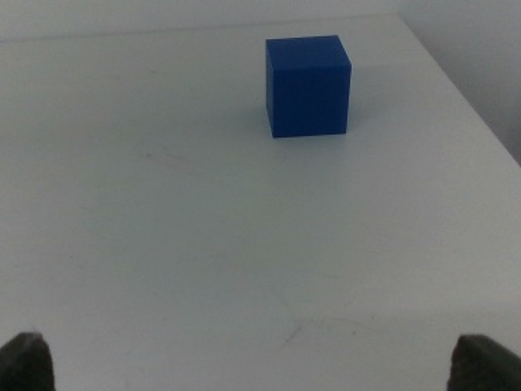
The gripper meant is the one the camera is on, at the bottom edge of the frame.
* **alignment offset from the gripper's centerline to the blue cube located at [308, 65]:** right 5.3 cm / up 1.1 cm
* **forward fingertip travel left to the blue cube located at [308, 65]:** 32.7 cm
